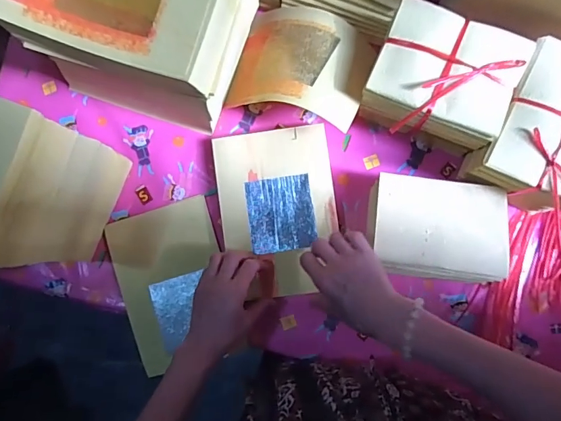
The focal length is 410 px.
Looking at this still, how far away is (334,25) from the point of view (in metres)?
0.540

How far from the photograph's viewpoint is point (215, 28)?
393 millimetres

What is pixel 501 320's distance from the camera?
558mm

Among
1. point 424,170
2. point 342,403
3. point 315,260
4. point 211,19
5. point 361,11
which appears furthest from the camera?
point 424,170

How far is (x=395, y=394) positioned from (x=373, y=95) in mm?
334

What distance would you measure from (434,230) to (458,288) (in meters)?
0.123

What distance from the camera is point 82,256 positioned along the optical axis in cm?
57.6

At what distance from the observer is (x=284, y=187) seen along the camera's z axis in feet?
1.865

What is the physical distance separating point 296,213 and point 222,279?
0.138 meters

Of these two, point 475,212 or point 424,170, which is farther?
point 424,170

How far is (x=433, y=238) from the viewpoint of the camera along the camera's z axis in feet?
1.638

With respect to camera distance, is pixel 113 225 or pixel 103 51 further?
pixel 113 225

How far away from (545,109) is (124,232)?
557mm

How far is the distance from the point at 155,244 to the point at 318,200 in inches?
9.65

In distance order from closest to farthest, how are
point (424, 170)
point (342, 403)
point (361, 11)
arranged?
point (342, 403) → point (361, 11) → point (424, 170)

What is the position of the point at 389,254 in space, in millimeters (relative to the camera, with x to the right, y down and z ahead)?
(131, 53, 493)

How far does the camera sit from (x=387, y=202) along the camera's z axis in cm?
50.9

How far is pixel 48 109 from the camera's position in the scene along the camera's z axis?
0.621m

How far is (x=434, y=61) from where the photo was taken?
46.7 cm

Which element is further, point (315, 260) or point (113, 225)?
point (113, 225)

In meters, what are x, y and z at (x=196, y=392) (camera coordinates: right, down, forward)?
(-0.089, 0.193, 0.436)

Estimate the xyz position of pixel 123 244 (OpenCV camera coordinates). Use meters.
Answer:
(-0.227, 0.049, 0.592)

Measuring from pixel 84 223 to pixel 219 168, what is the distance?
0.195 m
